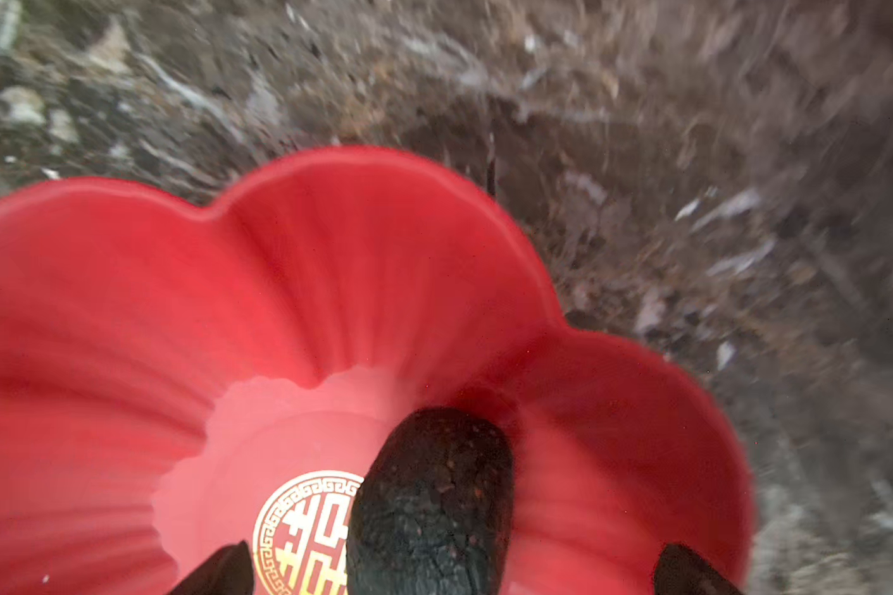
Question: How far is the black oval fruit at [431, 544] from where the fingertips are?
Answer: 0.012 metres.

